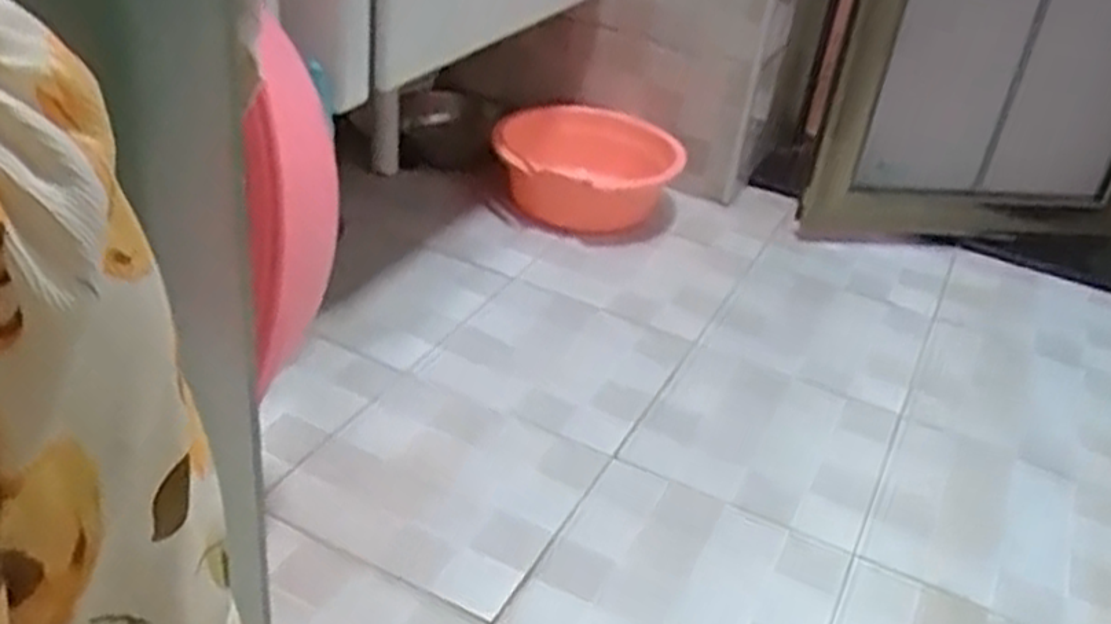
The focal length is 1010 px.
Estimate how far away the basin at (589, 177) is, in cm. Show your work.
Edge pixels: (494, 126), (681, 172)
Real size ≈ 36.9 cm
Apparent size = √((681 - 494)² + (172 - 126)²) = 193 px
Distance from the camera = focal length · real size / apparent size = 1010 · 36.9 / 193 = 193.1 cm
